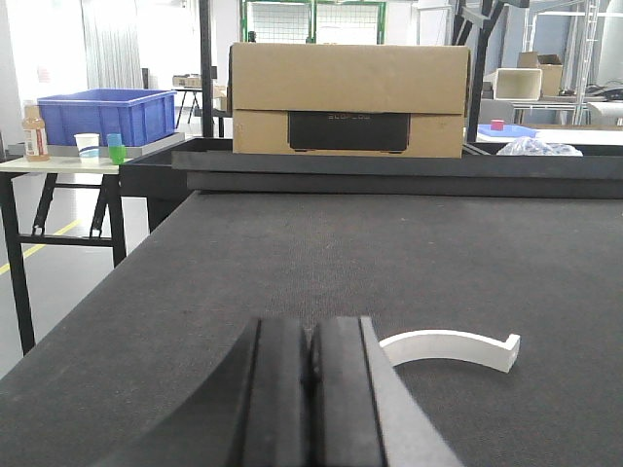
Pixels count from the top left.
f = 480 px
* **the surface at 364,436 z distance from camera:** 7.6 cm
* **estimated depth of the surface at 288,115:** 96.4 cm
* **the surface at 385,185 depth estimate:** 97.5 cm
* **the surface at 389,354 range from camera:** 40.6 cm
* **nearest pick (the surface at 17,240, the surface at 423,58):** the surface at 423,58
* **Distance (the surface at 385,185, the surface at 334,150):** 12.5 cm
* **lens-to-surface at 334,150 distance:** 97.2 cm
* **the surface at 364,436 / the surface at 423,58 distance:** 94.6 cm
